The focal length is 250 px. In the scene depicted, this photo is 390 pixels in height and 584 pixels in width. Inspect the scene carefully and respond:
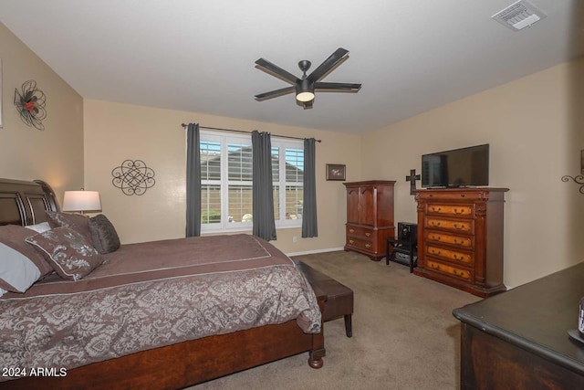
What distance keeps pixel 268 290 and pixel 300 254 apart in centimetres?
356

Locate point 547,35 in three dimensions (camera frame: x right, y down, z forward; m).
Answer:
(2.30, -1.44, 2.24)

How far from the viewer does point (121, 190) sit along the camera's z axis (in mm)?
3865

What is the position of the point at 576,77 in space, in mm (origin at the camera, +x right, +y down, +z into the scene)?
(3022, -1252, 2645)

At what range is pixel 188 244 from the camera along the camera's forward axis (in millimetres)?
2654

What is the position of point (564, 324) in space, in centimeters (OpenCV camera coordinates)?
(75, 36, 69)

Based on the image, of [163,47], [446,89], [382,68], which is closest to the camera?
[163,47]

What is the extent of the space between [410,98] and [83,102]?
479 cm

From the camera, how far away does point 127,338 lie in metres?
1.36

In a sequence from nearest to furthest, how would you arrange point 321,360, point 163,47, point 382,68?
point 321,360 < point 163,47 < point 382,68

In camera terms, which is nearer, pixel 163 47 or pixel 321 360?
pixel 321 360

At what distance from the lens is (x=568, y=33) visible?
2.22 meters

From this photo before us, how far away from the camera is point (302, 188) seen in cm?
527

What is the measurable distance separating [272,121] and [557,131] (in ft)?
13.0

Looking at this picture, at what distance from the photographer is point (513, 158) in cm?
318

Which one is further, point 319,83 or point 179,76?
point 179,76

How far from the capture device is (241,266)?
1814 mm

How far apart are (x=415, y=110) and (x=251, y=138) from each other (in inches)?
115

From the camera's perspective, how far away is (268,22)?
81.5 inches

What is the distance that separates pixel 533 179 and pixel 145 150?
17.6ft

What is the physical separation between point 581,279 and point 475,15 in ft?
6.72

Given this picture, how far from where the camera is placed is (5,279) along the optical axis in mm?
1311
